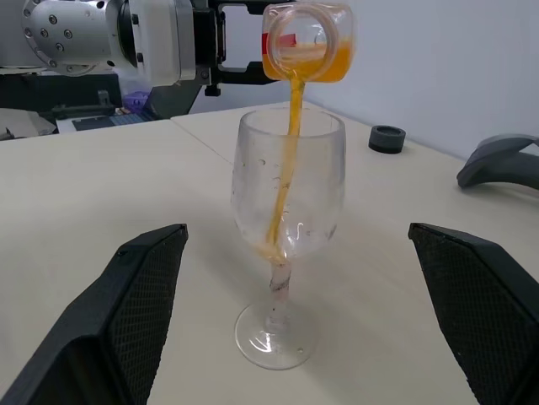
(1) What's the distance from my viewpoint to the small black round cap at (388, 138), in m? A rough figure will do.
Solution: 0.64 m
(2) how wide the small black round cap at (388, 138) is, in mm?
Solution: 64 mm
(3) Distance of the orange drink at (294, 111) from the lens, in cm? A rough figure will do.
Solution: 18 cm
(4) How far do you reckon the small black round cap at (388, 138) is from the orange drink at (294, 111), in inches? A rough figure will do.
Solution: 20 in
